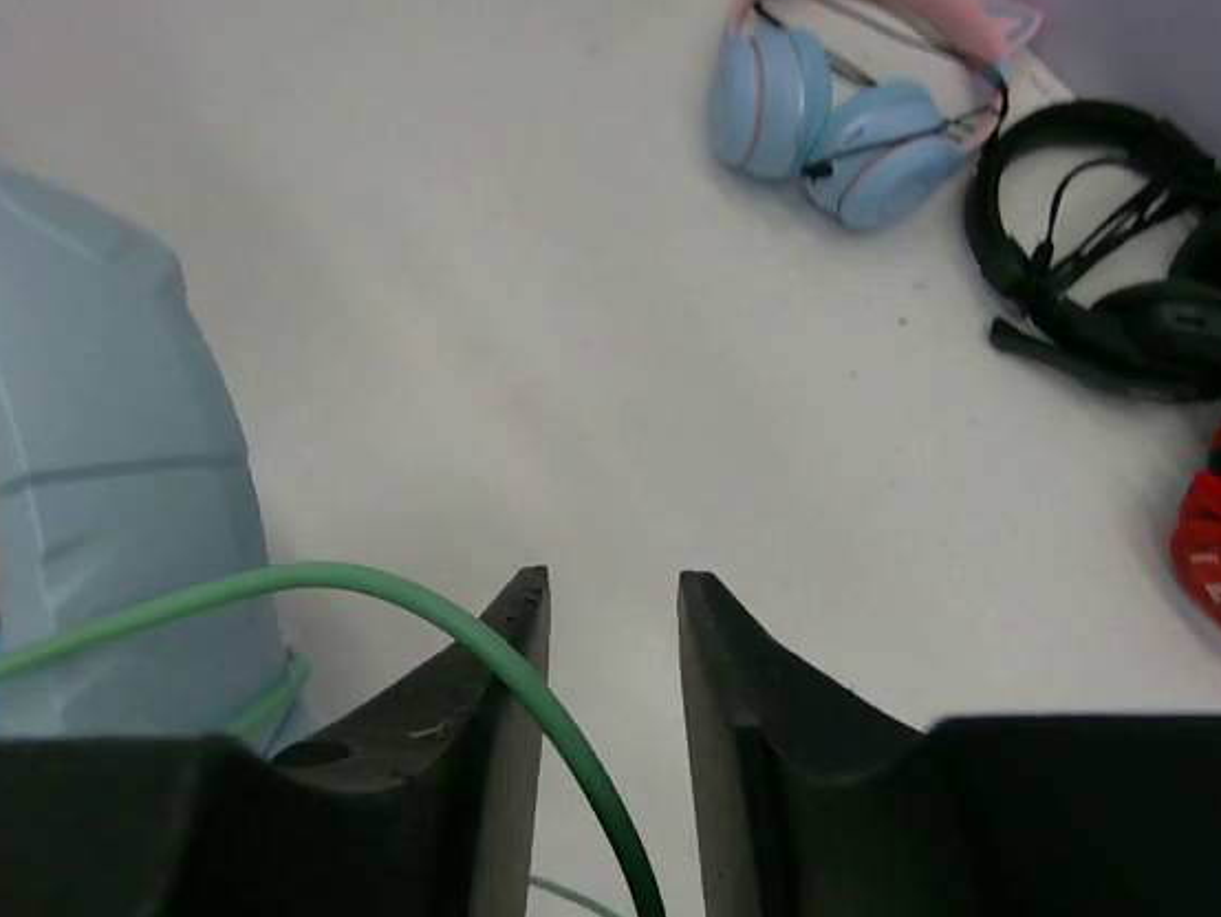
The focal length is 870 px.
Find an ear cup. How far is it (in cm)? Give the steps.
Location: (884, 133)
Edges: (813, 200), (941, 114)
Size in the image = sqrt((941 - 813)^2 + (200 - 114)^2) = 154 px
Real size: about 7.9 cm
Depth = focal length * real size / size in the image = 870 * 7.9 / 154 = 44.6 cm
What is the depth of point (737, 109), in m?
0.47
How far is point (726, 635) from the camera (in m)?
0.11
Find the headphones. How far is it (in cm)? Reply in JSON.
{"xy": [1202, 331], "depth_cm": 44.5}
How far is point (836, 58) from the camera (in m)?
0.55
